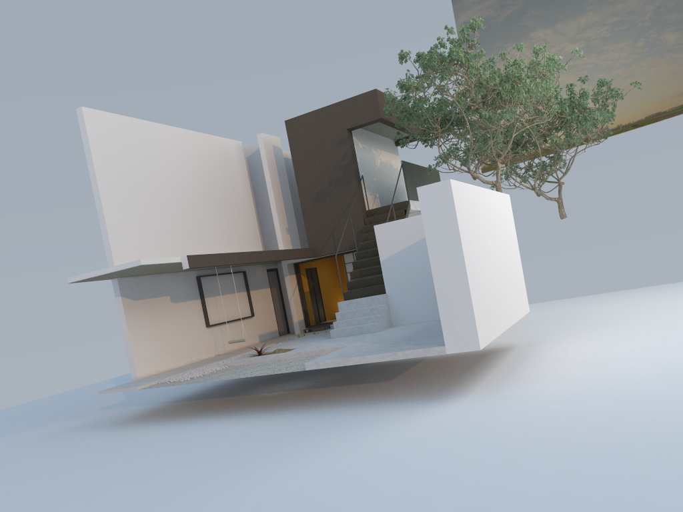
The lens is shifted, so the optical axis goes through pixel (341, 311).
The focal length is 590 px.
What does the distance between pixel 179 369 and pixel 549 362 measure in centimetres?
785

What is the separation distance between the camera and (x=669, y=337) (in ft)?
32.2

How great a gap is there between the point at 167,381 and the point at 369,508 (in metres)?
7.31

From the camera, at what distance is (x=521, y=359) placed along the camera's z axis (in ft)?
33.7

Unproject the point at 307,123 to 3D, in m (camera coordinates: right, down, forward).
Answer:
(-0.91, -4.99, 15.62)

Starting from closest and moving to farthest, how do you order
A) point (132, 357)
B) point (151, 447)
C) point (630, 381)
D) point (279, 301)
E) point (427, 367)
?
point (630, 381) < point (151, 447) < point (427, 367) < point (132, 357) < point (279, 301)

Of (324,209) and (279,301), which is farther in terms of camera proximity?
(279,301)

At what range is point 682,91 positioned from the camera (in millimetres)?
20435

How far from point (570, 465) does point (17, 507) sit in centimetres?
617

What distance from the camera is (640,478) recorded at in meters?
4.49

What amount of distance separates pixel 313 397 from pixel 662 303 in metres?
9.18

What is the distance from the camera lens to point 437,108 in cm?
1250

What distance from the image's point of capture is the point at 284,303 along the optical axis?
17961 mm

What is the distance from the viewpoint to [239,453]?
24.6ft

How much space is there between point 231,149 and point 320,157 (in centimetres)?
283

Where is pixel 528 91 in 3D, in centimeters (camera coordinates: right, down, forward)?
(409, -482, 1289)

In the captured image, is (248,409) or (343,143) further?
(343,143)

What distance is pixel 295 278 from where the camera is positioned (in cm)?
1712

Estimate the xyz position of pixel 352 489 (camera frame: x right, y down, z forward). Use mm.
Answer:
(101, 1642, 5428)

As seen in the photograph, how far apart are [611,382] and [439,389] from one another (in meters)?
2.52

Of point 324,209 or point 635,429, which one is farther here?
point 324,209

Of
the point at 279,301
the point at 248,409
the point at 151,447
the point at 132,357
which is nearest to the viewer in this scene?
the point at 151,447

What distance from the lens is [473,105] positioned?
44.7ft
